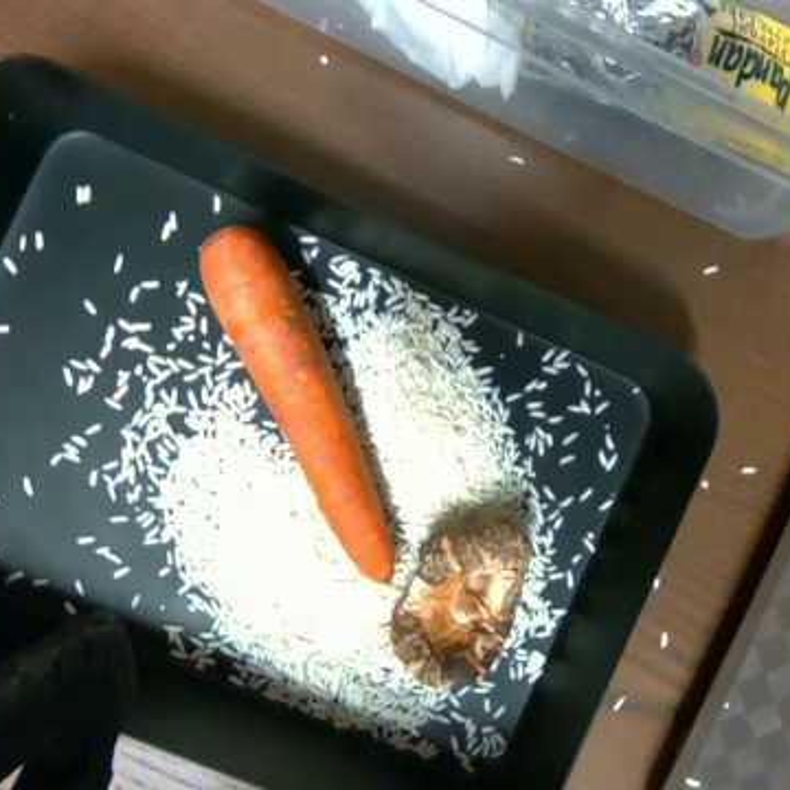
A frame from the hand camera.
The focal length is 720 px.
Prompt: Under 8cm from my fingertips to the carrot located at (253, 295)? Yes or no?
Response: no

